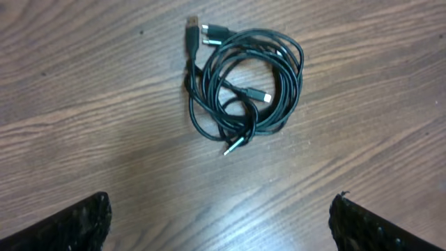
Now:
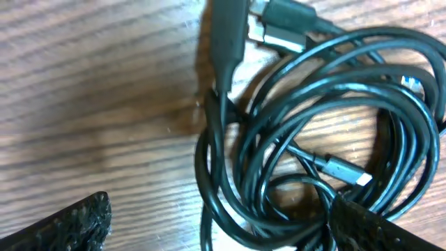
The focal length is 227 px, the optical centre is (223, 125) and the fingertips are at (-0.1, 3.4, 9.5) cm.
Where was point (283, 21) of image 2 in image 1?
[216, 34]
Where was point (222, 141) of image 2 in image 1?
[194, 75]
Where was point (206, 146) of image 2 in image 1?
[187, 79]
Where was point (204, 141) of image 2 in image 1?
[186, 78]
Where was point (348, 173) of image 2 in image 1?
[258, 94]
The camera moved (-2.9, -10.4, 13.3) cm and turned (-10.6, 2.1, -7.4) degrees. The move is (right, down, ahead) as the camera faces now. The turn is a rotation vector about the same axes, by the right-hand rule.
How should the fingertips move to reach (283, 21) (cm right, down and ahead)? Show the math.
Match in image 1: (216, 34)
Lens distortion: small
Corrected for the turn = (216, 34) rotated by (10.6, -2.1, 7.4) degrees = (222, -20)
Disparity in x = 222 - 283 = -61 px
Pixels from centre = 222 - 223 = -1 px
Depth = (focal length * move right - pixels from centre * move ahead) / disparity = (227 * (-2.9) - (-1) * 13.3) / (-61) = (-658.3 - (-13.3)) / (-61) = -645 / (-61) = 10.6 cm
Right of the camera = (x - centre x) * depth / focal length = (283 - 223) * 10.6 / 227 = 2.8 cm
Down from the camera = (y - centre y) * depth / focal length = (21 - 125) * 10.6 / 227 = -4.9 cm
Offset = (right, down, depth) - fingertips = (2.8, -4.9, 10.6) - (-0.1, 3.4, 9.5) = (2.9, -8.3, 1.1) cm
Would closing now pinch that exact spot? no
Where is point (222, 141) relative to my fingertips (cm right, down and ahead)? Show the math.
Match in image 1: (194, 75)
Lens distortion: small
Corrected for the turn = (194, 75) rotated by (10.6, -2.1, 7.4) degrees = (193, 24)
Disparity in y = 24 - 141 = -117 px
Pixels from centre = 24 - 125 = -101 px
Depth = (focal length * move down - pixels from centre * move ahead) / disparity = (227 * (-10.4) - (-101) * 13.3) / (-117) = (-2360.8 - (-1343.3)) / (-117) = -1017.5 / (-117) = 8.7 cm
Right of the camera = (x - centre x) * depth / focal length = (222 - 223) * 8.7 / 227 = 0.0 cm
Down from the camera = (y - centre y) * depth / focal length = (141 - 125) * 8.7 / 227 = 0.6 cm
Offset = (right, down, depth) - fingertips = (0.0, 0.6, 8.7) - (-0.1, 3.4, 9.5) = (0.1, -2.8, -0.8) cm
Would closing now pinch that exact spot? no
